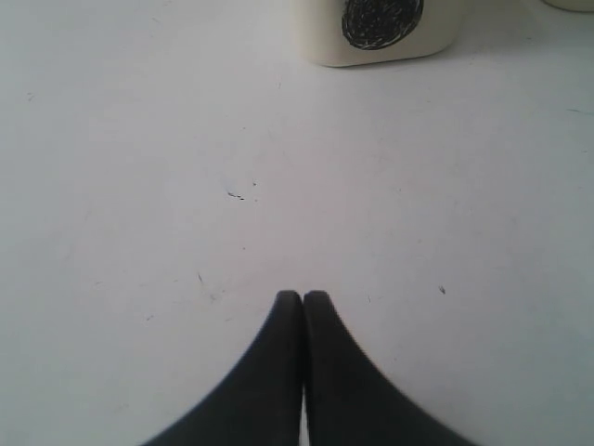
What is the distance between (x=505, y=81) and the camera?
0.393 m

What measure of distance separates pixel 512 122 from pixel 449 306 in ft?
0.592

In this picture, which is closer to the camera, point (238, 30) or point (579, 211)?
point (579, 211)

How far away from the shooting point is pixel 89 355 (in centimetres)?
24.2

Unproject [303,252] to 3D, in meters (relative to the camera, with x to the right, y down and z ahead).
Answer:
(0.005, 0.031, 0.279)

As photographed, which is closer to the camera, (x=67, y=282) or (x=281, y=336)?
(x=281, y=336)

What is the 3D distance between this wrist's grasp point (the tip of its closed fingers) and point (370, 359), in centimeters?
12.4

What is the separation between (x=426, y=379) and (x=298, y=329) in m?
0.152

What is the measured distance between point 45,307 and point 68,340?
0.099 ft

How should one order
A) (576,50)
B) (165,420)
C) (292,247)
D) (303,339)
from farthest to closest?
(576,50) > (292,247) > (165,420) > (303,339)

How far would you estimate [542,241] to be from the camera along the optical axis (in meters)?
0.272

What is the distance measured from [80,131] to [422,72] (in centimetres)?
30.3

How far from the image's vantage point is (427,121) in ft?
1.191

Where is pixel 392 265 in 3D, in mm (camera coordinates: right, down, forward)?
(57, 37, 268)

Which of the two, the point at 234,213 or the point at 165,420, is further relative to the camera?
the point at 234,213

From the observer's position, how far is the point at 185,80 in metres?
0.438

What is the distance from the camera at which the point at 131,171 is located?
34.8cm

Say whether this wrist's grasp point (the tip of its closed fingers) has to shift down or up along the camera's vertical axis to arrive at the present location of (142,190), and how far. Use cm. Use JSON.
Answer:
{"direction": "up", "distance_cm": 4.1}

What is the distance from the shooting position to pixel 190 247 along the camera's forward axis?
0.290 meters

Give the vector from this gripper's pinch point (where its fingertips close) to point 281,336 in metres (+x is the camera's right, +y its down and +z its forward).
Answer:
(-0.004, -0.005, -0.029)

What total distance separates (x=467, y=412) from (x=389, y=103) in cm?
25.0

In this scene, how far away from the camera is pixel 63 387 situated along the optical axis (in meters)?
0.231

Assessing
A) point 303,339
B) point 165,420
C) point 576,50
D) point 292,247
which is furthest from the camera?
point 576,50

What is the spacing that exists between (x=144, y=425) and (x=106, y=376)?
0.114 ft

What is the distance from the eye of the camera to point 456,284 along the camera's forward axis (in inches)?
10.04

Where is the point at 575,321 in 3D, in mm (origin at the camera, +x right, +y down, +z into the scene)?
(142, 61, 234)

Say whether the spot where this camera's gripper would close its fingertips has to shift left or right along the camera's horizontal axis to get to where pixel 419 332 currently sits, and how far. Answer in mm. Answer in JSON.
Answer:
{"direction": "right", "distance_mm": 62}
